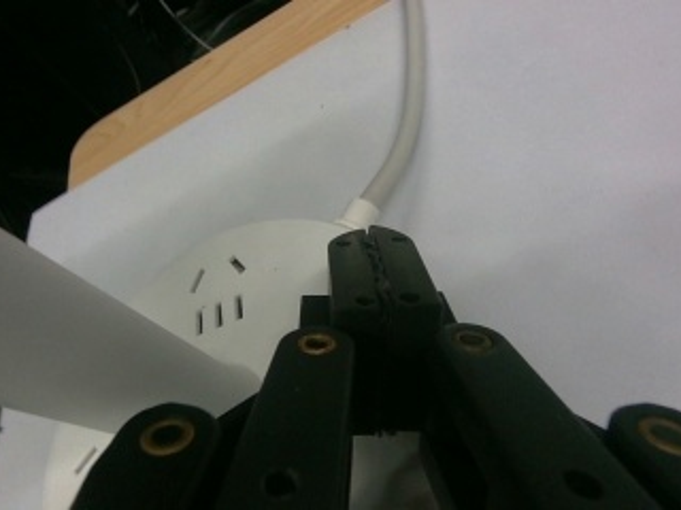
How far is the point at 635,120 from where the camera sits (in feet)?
0.48

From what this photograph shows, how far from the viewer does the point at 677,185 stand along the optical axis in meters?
0.13

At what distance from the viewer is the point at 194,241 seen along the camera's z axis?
195 mm

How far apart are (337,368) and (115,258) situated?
0.586 ft

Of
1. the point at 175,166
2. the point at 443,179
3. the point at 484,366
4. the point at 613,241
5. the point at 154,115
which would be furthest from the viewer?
the point at 154,115

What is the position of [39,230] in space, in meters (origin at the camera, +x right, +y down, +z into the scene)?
(-0.169, -0.014, 0.252)

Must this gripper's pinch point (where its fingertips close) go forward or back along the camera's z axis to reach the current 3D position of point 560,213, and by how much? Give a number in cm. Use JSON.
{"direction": "forward", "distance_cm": 2.6}

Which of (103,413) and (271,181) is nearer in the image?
(103,413)

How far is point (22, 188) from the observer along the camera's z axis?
41.64 inches

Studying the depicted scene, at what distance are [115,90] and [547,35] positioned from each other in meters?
1.26

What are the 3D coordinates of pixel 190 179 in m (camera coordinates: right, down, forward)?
(-0.072, -0.036, 0.219)

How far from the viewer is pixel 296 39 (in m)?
0.27

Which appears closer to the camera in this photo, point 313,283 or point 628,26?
point 313,283

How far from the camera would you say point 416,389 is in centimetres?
8.0

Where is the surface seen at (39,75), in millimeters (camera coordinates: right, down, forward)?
(-700, -418, 1040)

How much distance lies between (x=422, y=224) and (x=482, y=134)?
0.04 metres

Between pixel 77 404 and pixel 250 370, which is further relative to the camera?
pixel 250 370

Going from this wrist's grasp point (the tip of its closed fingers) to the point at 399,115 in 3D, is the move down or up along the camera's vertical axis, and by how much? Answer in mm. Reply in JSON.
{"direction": "up", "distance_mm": 63}

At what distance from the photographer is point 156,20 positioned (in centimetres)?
145.2

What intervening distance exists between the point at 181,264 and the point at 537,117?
0.13 m

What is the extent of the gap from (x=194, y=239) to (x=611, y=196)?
0.504ft

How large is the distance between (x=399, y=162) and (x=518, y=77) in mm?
55

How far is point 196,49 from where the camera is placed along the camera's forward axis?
151.4 centimetres

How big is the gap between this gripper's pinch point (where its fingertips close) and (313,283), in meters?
0.01

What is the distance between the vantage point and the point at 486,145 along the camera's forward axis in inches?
6.42

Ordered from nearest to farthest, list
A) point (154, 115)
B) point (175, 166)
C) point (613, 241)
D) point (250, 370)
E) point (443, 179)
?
point (250, 370) → point (613, 241) → point (443, 179) → point (175, 166) → point (154, 115)

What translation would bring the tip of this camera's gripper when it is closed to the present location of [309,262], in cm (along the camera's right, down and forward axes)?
(-1.4, -0.6, 1.4)
